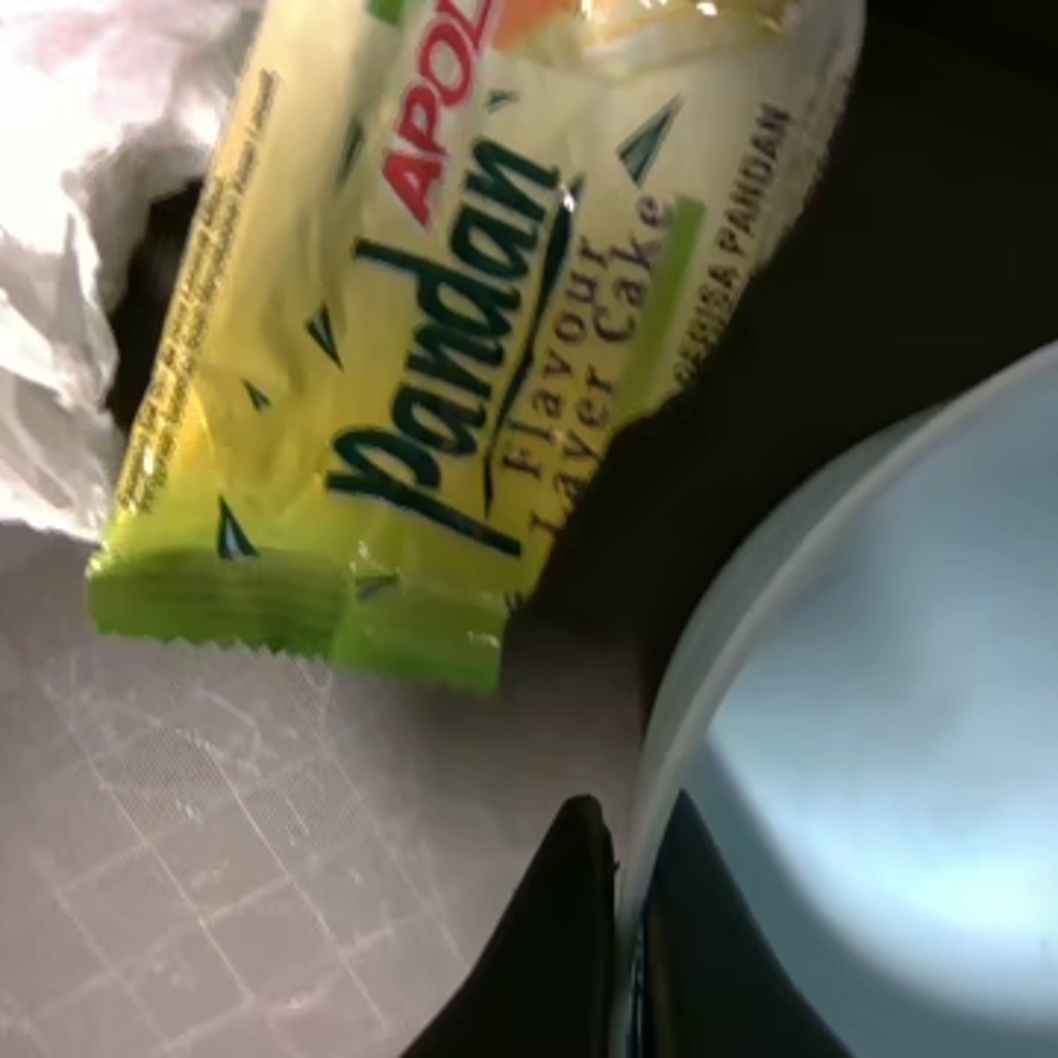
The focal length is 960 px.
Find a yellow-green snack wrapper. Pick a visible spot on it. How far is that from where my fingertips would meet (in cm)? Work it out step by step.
Where the fingertips would meet: at (603, 874), depth ~ 9.5 cm
Yellow-green snack wrapper: at (512, 171), depth ~ 9.8 cm
Ahead = object depth - fingertip depth = 9.8 - 9.5 = 0.3 cm
Right of the fingertips ~ -0.9 cm
Down from the fingertips ~ -7.1 cm
Distance = sqrt(ahead**2 + right**2 + down**2) = sqrt(0.3**2 + (-0.9)**2 + (-7.1)**2) = 7.2 cm
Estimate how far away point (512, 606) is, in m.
0.113
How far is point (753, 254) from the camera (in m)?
0.109
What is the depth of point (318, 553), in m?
0.104
